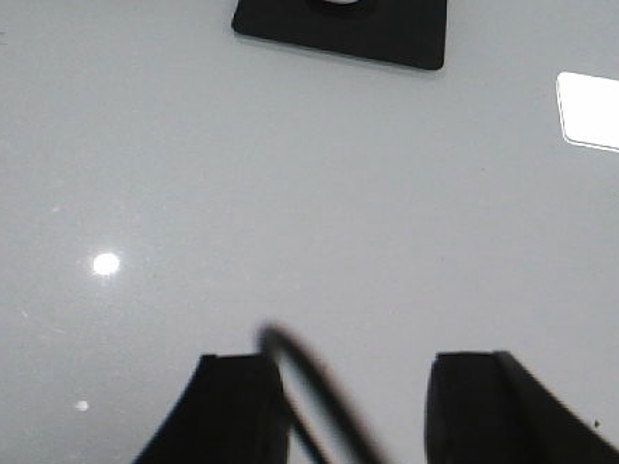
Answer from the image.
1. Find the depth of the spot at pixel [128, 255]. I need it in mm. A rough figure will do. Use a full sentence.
Looking through the camera, the spot at pixel [128, 255] is about 402 mm away.
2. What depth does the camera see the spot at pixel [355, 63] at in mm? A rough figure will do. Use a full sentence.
From the lens, the spot at pixel [355, 63] is about 517 mm away.
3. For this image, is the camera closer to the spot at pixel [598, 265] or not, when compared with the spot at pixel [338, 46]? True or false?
true
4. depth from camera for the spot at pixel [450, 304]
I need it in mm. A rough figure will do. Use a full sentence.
The spot at pixel [450, 304] is at a depth of 405 mm.
